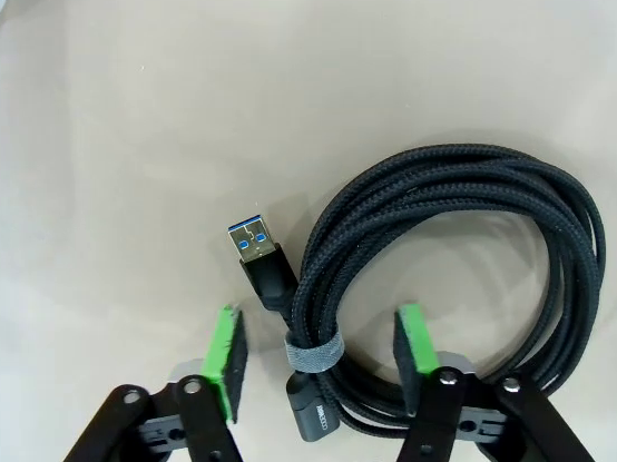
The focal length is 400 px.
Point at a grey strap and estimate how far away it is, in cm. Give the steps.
Pixel: (320, 359)
Edges: (288, 353), (343, 351)
Size in the image = √((343 − 288)² + (353 − 351)²) = 55 px
True size ≈ 2.0 cm
Distance = focal length × true size ÷ size in the image = 400 × 2.0 ÷ 55 = 14.5 cm
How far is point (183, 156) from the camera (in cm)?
13.3
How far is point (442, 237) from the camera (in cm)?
14.3
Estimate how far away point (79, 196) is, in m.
0.137
